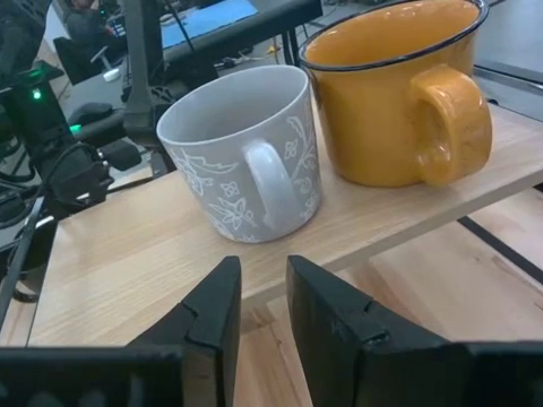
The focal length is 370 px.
If the image were flipped left-to-right, on which side of the glossy yellow-orange mug seen at [388, 60] would the white mug seen at [234, 181] be, right or left?
Answer: Right.
From the camera's view, which side of the glossy yellow-orange mug seen at [388, 60] should you push, right or left, to slide it away from the white mug seen at [234, 181]?
Answer: Left.
